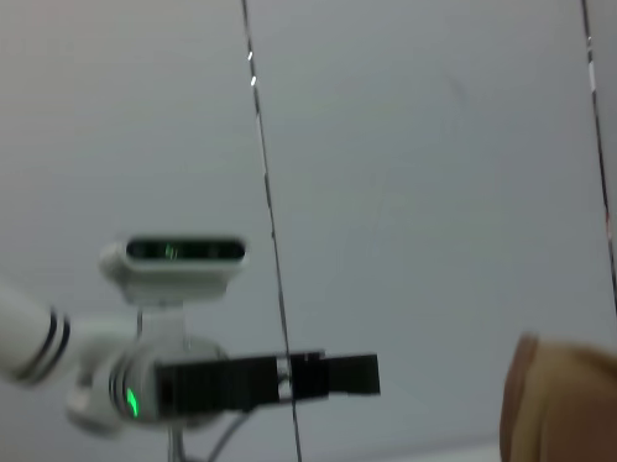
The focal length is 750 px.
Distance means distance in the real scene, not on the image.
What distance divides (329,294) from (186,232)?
0.574 ft

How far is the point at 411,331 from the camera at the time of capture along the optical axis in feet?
2.823

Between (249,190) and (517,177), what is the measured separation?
30.4cm

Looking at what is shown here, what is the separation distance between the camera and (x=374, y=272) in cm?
85.0

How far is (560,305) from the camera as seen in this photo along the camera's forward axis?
86.6cm

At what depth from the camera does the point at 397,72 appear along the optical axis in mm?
829

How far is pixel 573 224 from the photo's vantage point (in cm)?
86.0

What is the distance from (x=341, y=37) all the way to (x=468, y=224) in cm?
25.2

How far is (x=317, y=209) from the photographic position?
0.838 m

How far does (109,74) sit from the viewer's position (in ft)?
2.661

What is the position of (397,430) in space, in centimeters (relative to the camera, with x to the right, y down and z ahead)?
(10.3, 23.2, 86.9)

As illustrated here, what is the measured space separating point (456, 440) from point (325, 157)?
1.185ft

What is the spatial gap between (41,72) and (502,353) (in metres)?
0.600

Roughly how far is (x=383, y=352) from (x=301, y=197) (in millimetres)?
203

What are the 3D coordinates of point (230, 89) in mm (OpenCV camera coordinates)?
(-85, -155, 822)

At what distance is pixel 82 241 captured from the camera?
82.1cm

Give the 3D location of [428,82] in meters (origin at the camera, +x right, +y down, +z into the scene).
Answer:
(0.133, -0.166, 0.831)

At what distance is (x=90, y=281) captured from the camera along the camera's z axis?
82.5cm
